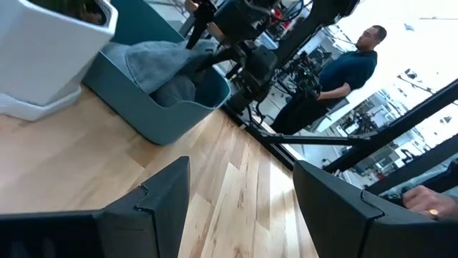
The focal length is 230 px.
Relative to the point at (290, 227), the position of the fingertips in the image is higher.
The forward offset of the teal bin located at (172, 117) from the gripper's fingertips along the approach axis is 25 cm.
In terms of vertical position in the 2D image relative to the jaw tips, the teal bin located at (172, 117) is further up.
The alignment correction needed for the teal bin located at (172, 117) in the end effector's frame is 10 cm to the left and 5 cm down.
